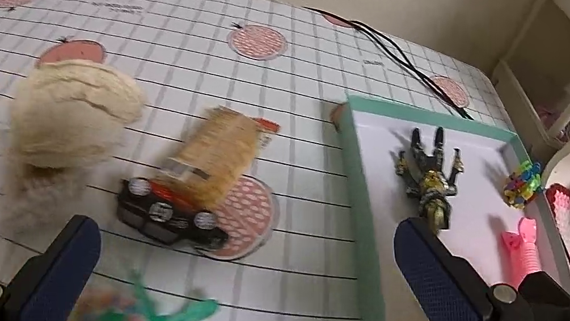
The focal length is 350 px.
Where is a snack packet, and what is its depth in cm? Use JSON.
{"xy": [223, 148], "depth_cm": 23.1}
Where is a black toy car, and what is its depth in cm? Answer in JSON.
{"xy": [156, 212], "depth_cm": 18.7}
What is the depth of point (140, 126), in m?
0.265
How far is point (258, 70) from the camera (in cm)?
34.3
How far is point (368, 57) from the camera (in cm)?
40.6
